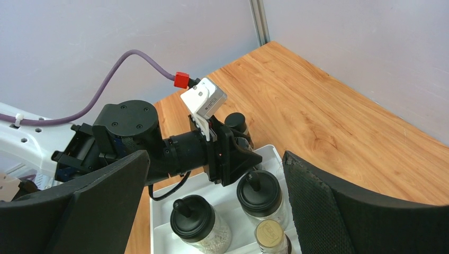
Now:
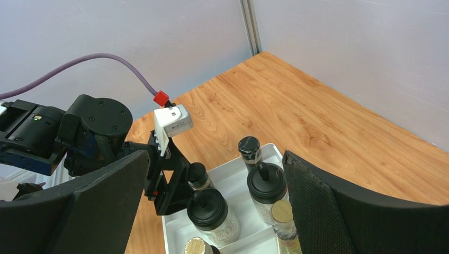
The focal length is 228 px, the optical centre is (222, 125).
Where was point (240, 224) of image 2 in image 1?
[232, 232]
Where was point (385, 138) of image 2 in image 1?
[401, 143]
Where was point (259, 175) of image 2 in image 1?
[249, 185]
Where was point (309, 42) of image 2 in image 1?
[319, 31]
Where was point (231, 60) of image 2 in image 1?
[237, 51]
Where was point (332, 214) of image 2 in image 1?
on the gripper
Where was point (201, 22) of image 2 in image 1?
[204, 10]
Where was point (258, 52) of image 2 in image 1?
[266, 42]
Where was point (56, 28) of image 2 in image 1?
[50, 17]
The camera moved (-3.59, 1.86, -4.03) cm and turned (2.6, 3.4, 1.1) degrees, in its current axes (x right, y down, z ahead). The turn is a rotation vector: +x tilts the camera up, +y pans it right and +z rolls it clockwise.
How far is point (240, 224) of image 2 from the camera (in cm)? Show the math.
Match in image 1: (232, 232)
Lens distortion: small
Without the rotation = (232, 232) rotated by (-2.6, -3.4, -1.1) degrees = (221, 245)
Shift in y = 245 − 224 = 21 px
Pixels from centre = 245 − 125 = 120 px
Depth = (focal length × move down − pixels from centre × move ahead) ÷ shift = (228 × 1.86 − 120 × (-4.03)) ÷ 21 = (424.08 − (-483.6)) ÷ 21 = 907.68 ÷ 21 = 43.2 cm
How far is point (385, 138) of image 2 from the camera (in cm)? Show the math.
Match in image 1: (401, 143)
Lens distortion: small
Without the rotation = (401, 143) rotated by (-2.6, -3.4, -1.1) degrees = (381, 149)
Shift in y = 149 − 138 = 11 px
Pixels from centre = 149 − 125 = 24 px
Depth = (focal length × move down − pixels from centre × move ahead) ÷ shift = (228 × 1.86 − 24 × (-4.03)) ÷ 11 = (424.08 − (-96.72)) ÷ 11 = 520.8 ÷ 11 = 47.3 cm
